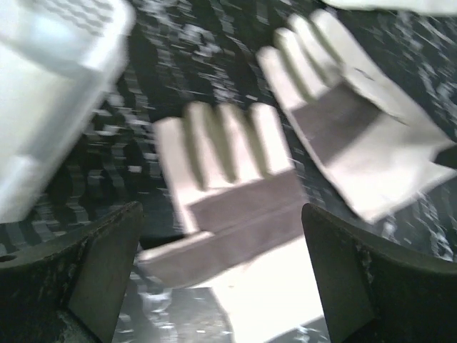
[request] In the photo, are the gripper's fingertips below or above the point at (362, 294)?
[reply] In the photo, the gripper's fingertips are above the point at (362, 294).
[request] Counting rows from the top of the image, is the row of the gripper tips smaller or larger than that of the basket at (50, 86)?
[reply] The row number is larger for the gripper tips.
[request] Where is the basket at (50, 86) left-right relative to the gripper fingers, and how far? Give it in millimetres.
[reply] My estimate is 146 mm to the left.
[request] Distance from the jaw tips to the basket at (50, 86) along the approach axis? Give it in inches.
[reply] Something like 4.9 in.
